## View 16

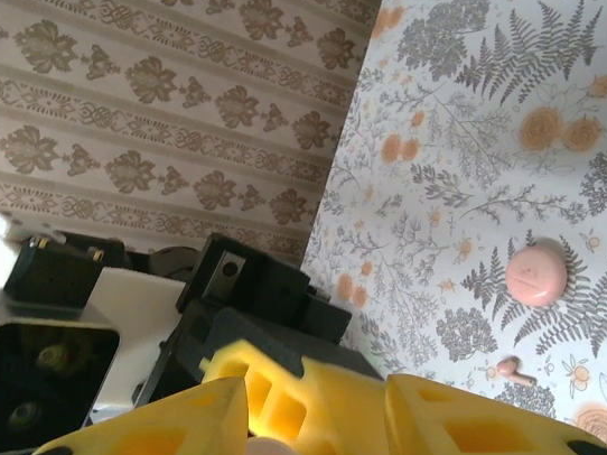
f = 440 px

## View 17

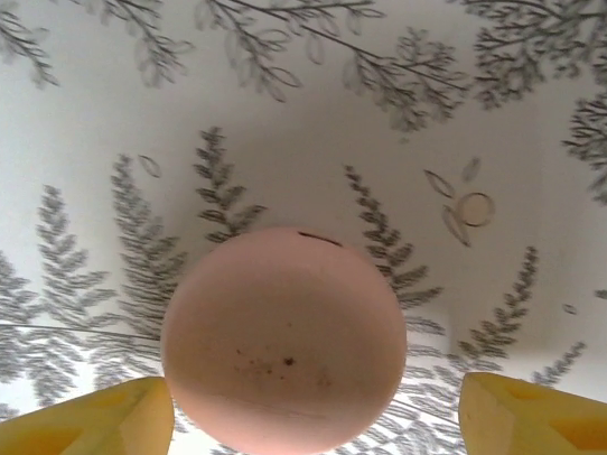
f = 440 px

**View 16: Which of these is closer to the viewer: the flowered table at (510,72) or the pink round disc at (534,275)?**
The pink round disc.

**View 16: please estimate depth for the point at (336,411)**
0.109 m.

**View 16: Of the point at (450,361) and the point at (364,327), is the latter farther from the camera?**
Yes.

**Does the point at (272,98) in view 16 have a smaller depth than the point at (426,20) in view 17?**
No.

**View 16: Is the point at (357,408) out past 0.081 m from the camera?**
Yes.

